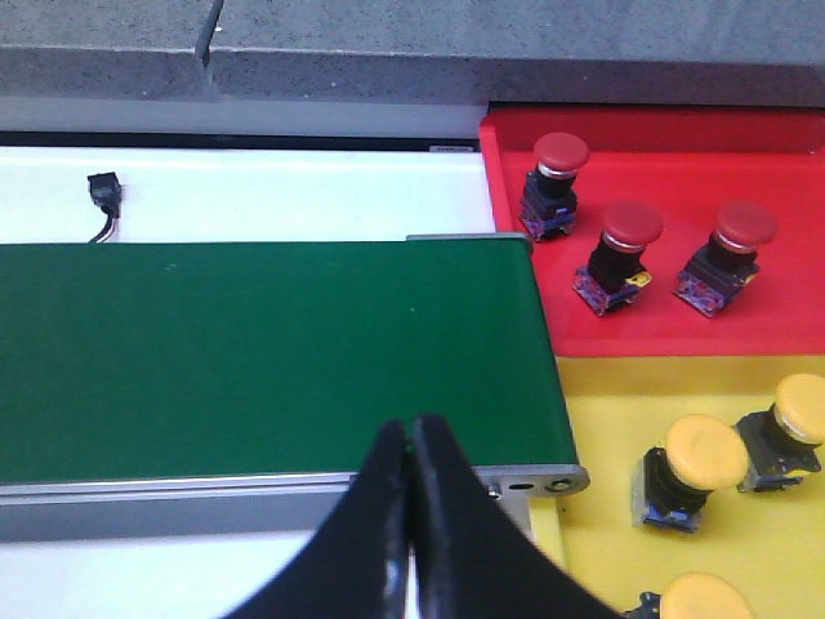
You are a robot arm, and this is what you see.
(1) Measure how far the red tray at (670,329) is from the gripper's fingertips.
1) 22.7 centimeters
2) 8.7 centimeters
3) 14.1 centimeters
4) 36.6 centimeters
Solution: 4
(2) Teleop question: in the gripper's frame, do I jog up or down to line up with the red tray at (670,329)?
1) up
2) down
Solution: 2
